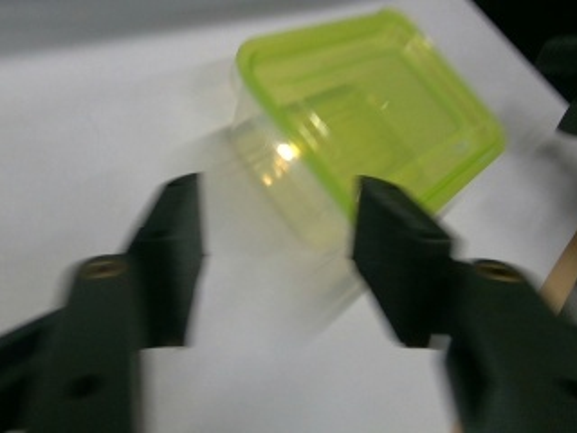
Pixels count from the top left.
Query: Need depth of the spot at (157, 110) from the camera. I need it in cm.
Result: ~19.4cm
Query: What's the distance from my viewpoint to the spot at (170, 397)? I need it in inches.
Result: ~5.4in
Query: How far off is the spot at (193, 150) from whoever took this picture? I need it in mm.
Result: ~193mm
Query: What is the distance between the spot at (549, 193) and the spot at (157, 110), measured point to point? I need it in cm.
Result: ~32.9cm
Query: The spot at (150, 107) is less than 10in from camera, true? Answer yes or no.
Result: yes
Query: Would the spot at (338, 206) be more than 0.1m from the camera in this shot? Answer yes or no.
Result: yes
